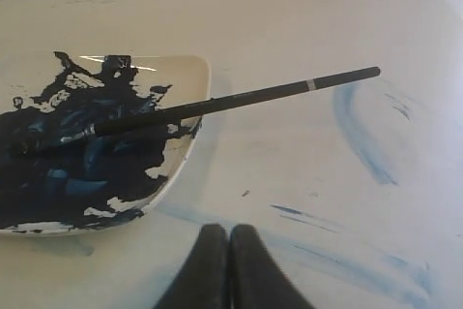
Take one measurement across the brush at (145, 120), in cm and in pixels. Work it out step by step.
Real span ≈ 32.1 cm
Edge pixels: (11, 150), (380, 69)
Span in pixels = √((380 - 11)² + (150 - 69)²) = 378 px
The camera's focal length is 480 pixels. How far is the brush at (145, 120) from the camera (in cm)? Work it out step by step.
Depth = focal length × real span / span in pixels = 480 × 32.1 / 378 = 40.8 cm
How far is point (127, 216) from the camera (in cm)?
31.5
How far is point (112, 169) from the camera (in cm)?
38.0
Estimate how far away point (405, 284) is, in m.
0.285
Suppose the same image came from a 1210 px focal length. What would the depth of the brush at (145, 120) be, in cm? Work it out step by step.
Depth = focal length × real span / span in pixels = 1210 × 32.1 / 378 = 102.8 cm
